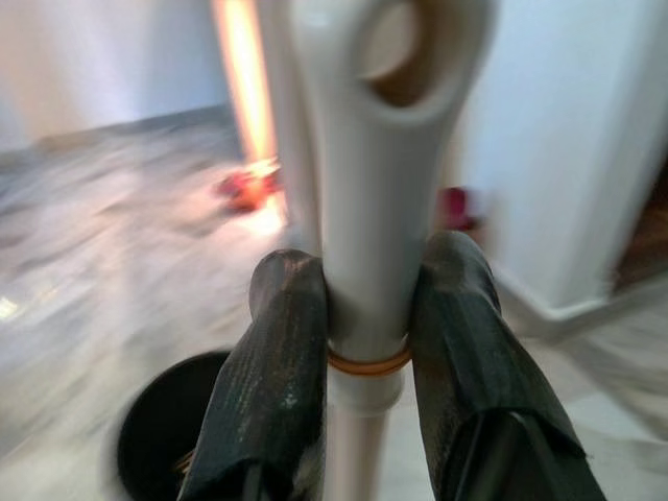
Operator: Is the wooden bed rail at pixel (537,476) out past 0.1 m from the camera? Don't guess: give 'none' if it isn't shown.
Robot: none
